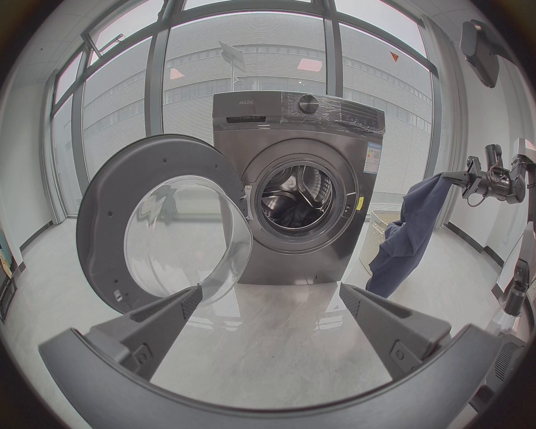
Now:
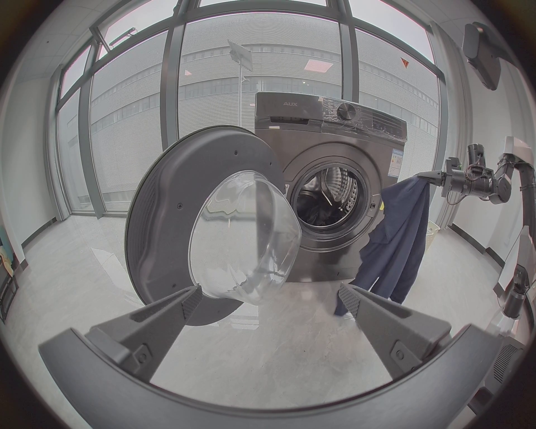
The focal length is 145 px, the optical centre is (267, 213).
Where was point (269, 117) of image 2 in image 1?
[226, 118]
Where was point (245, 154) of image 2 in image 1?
[178, 159]
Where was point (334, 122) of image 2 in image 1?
[294, 117]
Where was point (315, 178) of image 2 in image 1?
[293, 178]
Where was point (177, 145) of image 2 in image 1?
[110, 161]
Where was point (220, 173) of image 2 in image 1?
[149, 181]
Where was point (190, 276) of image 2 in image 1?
[130, 273]
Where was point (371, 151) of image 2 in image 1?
[341, 146]
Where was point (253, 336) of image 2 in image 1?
[222, 338]
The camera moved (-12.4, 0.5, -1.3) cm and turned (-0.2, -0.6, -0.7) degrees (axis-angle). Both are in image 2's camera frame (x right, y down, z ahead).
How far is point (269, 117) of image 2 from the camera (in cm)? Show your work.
Match in image 1: (226, 118)
Lens distortion: too large to triangulate
Depth ≈ 39.7 cm
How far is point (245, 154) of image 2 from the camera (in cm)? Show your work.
Match in image 1: (178, 159)
Lens distortion: too large to triangulate
Depth ≈ 25.4 cm
